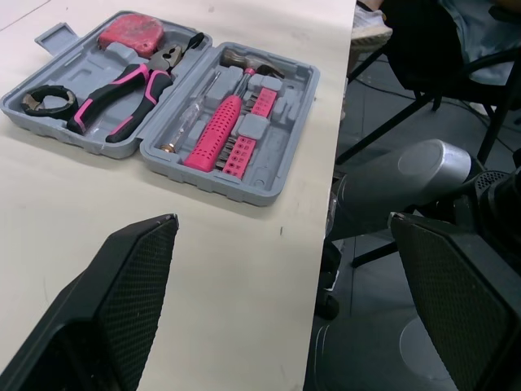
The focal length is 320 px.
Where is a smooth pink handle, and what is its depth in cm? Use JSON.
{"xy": [201, 159], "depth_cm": 25.0}
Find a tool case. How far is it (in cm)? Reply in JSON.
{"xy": [80, 67], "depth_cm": 30.9}
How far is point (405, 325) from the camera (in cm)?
29.5
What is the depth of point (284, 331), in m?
0.200
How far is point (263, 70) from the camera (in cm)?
34.4
